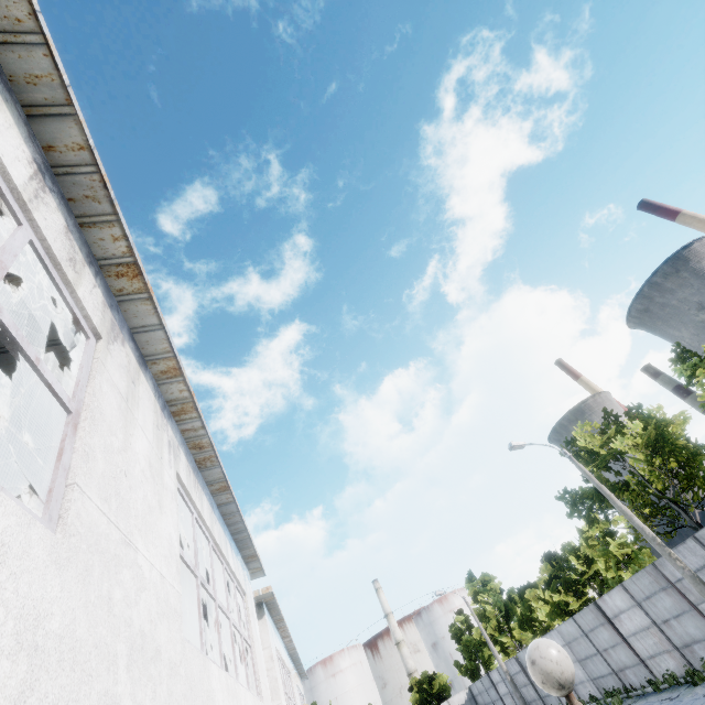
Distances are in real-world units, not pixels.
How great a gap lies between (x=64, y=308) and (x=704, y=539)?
2141 centimetres

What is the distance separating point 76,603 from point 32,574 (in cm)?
45

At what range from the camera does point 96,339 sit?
3.55m

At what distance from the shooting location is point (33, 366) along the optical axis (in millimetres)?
2393

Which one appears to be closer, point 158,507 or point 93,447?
point 93,447

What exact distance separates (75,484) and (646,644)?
86.9ft

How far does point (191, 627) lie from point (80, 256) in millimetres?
9985

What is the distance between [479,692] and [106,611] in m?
52.0

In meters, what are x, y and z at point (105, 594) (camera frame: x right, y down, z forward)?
(-1.68, 1.64, 2.40)

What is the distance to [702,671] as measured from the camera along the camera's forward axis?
15.4m

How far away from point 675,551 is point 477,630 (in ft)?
87.7

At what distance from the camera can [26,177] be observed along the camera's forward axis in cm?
283

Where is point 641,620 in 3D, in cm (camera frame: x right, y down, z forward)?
(1445, 1340, 1761)

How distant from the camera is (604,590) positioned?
79.0 ft

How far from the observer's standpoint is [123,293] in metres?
4.30

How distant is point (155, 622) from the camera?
308 cm

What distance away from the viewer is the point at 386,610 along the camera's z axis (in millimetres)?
71188

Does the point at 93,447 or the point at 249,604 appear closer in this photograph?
the point at 93,447

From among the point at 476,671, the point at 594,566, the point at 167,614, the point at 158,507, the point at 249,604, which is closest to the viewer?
the point at 167,614

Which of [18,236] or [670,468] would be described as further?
[670,468]

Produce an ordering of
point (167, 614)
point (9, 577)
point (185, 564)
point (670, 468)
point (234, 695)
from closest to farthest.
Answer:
1. point (9, 577)
2. point (167, 614)
3. point (185, 564)
4. point (234, 695)
5. point (670, 468)

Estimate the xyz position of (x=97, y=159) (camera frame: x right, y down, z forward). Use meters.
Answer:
(-2.51, -1.90, 3.47)

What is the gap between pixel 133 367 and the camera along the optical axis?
4348mm
